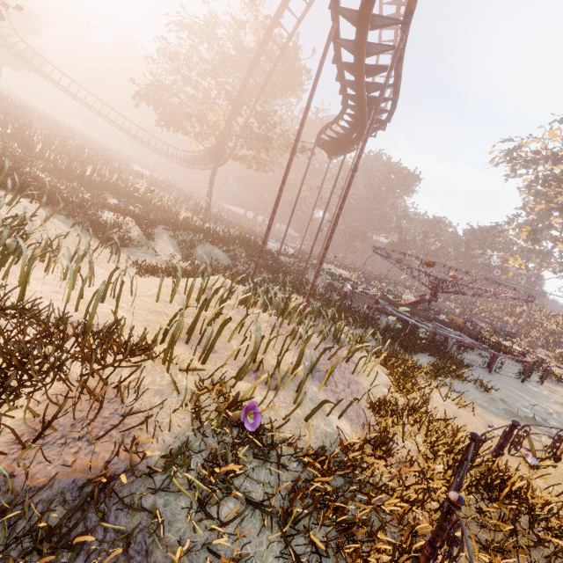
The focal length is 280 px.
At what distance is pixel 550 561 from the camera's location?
388cm

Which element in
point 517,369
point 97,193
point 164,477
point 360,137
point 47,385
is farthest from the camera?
point 97,193

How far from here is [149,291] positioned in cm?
726

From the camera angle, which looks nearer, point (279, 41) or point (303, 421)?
point (303, 421)

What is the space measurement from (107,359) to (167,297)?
3.57 meters

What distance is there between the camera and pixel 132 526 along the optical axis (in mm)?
2426

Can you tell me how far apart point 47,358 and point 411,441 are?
6450 millimetres

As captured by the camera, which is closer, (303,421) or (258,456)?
(258,456)

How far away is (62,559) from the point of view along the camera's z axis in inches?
81.0

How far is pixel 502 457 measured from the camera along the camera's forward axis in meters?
6.27

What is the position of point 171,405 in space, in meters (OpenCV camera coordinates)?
(-1.32, 1.49, 3.39)

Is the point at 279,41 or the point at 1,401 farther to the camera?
the point at 279,41

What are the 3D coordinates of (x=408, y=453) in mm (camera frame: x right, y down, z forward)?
(2279, 3083, 5047)

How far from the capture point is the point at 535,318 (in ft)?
124

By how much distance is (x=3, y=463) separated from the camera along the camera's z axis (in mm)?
2311

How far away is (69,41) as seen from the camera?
7456cm

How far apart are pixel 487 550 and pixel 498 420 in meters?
5.16

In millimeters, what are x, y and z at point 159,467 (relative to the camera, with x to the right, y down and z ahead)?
(-1232, 1881, 2846)

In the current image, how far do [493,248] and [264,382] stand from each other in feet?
239

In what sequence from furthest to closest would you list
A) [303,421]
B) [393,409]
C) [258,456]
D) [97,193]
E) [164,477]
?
[97,193] → [393,409] → [303,421] → [258,456] → [164,477]

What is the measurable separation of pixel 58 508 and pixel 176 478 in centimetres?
97

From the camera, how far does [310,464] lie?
12.9 ft

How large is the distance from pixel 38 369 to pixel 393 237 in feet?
271
